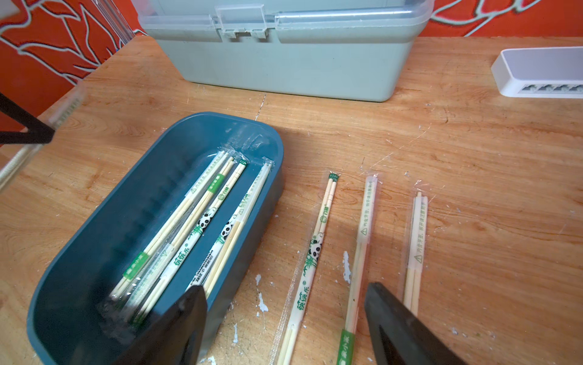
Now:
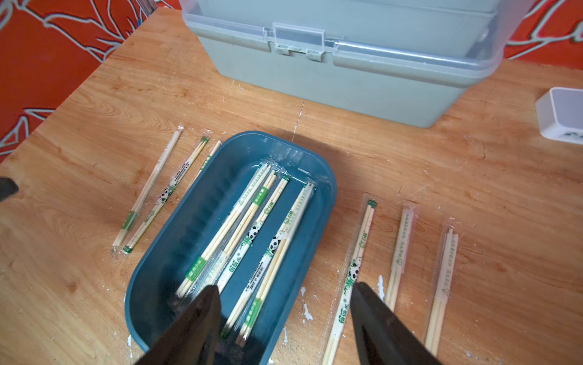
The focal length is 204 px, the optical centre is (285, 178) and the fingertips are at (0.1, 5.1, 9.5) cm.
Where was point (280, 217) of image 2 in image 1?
[235, 201]
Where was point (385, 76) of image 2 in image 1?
[330, 45]
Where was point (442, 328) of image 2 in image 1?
[419, 302]
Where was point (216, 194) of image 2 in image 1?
[167, 184]
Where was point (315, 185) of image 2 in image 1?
[272, 165]
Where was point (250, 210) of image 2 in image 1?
[204, 198]
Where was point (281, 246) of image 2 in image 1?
[233, 231]
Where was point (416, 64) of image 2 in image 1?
[353, 22]
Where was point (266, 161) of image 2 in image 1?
[223, 149]
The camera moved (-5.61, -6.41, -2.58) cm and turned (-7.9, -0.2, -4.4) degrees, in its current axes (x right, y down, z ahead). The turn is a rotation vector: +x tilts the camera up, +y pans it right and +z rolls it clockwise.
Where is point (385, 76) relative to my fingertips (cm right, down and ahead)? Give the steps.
In image 1: (330, 45)
Lens distortion: small
Without the rotation = (330, 45) rotated by (7.9, 0.2, 4.4) degrees = (348, 5)
Disparity in y = 5 - 76 = -71 px
Pixels from centre = 5 - 178 = -173 px
Depth = (focal length * move down - pixels from centre * move ahead) / disparity = (204 * (-6.41) - (-173) * (-2.58)) / (-71) = (-1307.64 - 446.34) / (-71) = -1753.98 / (-71) = 24.7 cm
Right of the camera ~ 12.2 cm
Down from the camera ~ -11.4 cm
From the fingertips = (right, down, depth) - fingertips = (12.2, -11.4, 24.7) - (0.1, 5.1, 9.5) = (12.1, -16.5, 15.2) cm
Between the fingers? no
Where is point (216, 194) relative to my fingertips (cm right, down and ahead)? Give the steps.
In image 1: (167, 184)
Lens distortion: small
Without the rotation = (167, 184) rotated by (7.9, 0.2, 4.4) degrees = (168, 147)
Disparity in x = 168 - 216 = -48 px
Pixels from centre = 168 - 285 = -117 px
Depth = (focal length * move right - pixels from centre * move ahead) / disparity = (204 * (-5.61) - (-117) * (-2.58)) / (-48) = (-1144.44 - 301.86) / (-48) = -1446.3 / (-48) = 30.1 cm
Right of the camera ~ -10.1 cm
Down from the camera ~ 2.2 cm
From the fingertips = (right, down, depth) - fingertips = (-10.1, 2.2, 30.1) - (0.1, 5.1, 9.5) = (-10.2, -2.9, 20.6) cm
Between the fingers? no
